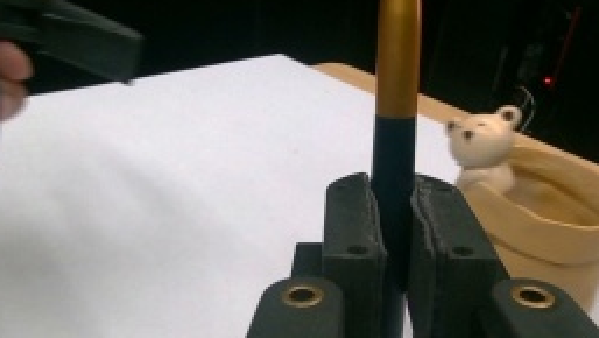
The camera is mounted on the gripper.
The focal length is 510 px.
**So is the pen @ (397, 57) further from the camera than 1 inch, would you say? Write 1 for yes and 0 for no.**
1

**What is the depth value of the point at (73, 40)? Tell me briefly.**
The point at (73, 40) appears at a camera distance of 236 millimetres.

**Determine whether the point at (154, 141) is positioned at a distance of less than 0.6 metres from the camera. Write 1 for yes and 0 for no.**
1

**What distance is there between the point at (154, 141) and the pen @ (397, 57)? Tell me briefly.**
The distance separating the point at (154, 141) and the pen @ (397, 57) is roughly 361 millimetres.

